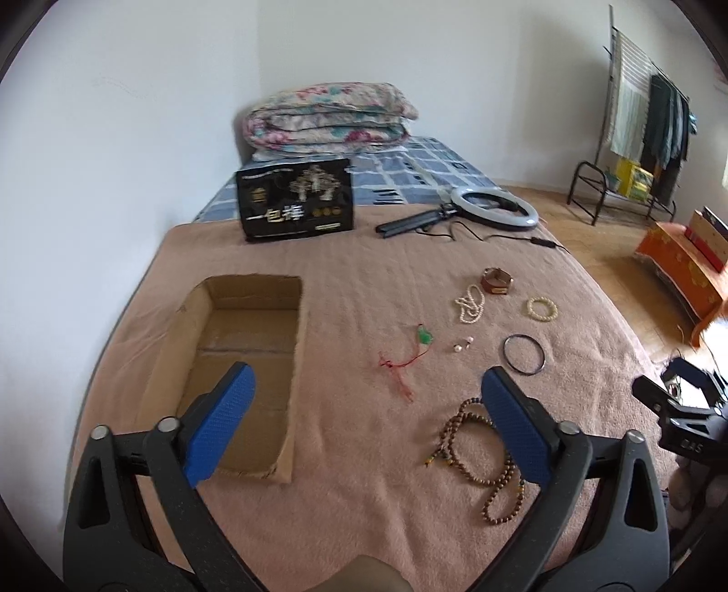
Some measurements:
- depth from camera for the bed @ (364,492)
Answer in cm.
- around 22.2 centimetres
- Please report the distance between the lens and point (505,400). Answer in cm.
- around 8.6 centimetres
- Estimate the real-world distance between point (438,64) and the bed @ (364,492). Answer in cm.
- around 185.5 centimetres
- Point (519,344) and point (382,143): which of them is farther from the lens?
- point (382,143)
